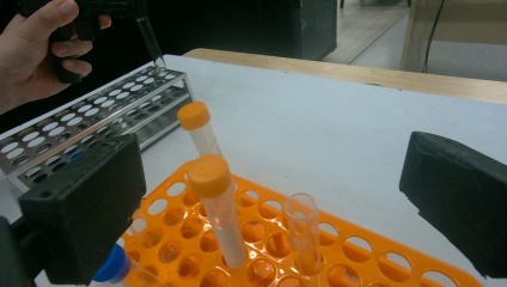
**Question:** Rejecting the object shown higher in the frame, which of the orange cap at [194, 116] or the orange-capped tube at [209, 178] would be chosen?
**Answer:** the orange-capped tube

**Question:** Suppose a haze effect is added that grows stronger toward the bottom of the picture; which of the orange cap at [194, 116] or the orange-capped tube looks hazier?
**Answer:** the orange-capped tube

